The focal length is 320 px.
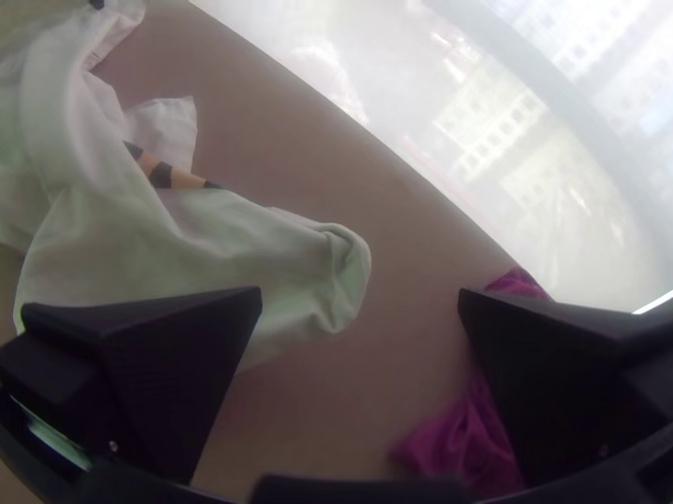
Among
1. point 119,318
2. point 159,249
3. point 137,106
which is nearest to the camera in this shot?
point 119,318

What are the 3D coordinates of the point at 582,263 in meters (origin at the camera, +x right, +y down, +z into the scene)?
(0.503, 0.041, 0.521)

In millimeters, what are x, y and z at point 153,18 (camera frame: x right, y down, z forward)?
(-296, -344, 335)

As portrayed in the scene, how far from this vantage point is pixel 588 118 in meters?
0.373

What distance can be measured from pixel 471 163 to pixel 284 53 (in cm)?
47.4

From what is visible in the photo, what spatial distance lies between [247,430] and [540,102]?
0.590 meters

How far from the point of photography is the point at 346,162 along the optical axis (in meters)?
0.344

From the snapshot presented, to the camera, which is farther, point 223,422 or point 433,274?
point 433,274

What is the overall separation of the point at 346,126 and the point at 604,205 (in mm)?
490

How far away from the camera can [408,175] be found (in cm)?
37.8

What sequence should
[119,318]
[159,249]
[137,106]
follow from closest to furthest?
1. [119,318]
2. [159,249]
3. [137,106]

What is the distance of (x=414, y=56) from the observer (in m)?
0.484

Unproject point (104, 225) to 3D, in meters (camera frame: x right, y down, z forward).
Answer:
(-0.134, -0.011, 0.148)

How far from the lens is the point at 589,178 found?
42.8 centimetres

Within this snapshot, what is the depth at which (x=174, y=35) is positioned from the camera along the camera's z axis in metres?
0.334

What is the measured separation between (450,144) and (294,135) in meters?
0.350

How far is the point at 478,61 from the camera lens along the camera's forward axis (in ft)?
1.416

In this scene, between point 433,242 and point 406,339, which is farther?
point 433,242

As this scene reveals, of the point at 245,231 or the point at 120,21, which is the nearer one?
the point at 245,231

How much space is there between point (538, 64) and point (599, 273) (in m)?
0.442

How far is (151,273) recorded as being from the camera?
0.162 m

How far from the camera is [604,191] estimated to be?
420 millimetres

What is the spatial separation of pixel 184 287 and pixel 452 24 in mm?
547
